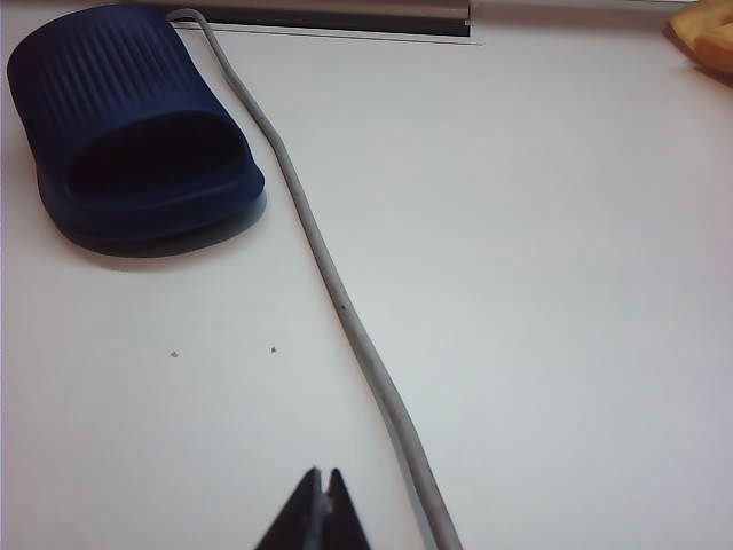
Length of the straight line joining the surface at (615,84) and the surface at (671,374)? [centimetres] Answer: Around 29.3 centimeters.
Depth estimate for the surface at (430,96), please. [centimetres] Answer: Around 40.8 centimeters.
Could you estimate how far the surface at (251,234) is from the camera? [centimetres] Answer: Around 28.6 centimeters.
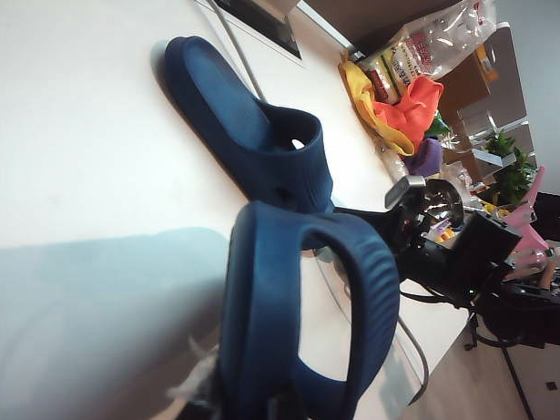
Length of the straight line joining the surface at (429,100) and the surface at (72,32)? [centimetres] Answer: Around 71.1 centimeters.
Depth estimate for the surface at (458,166), please. [centimetres] Answer: Around 105.0 centimeters.
Could you estimate how far the surface at (166,183) is from the camera? [centimetres] Answer: Around 35.5 centimeters.
